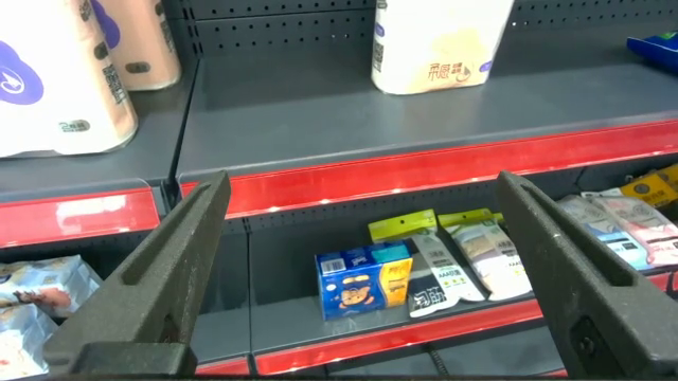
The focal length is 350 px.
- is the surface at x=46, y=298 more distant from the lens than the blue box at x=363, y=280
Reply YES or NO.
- YES
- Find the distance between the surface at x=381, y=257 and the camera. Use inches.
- Maybe 23.2 inches.
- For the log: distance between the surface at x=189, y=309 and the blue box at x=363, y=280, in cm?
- Best guess: 52.6 centimeters.
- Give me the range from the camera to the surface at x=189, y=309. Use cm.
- 9.2 centimeters from the camera.
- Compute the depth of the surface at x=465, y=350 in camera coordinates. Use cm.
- It's 99.8 centimeters away.
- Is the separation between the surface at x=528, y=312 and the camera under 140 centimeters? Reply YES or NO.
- YES
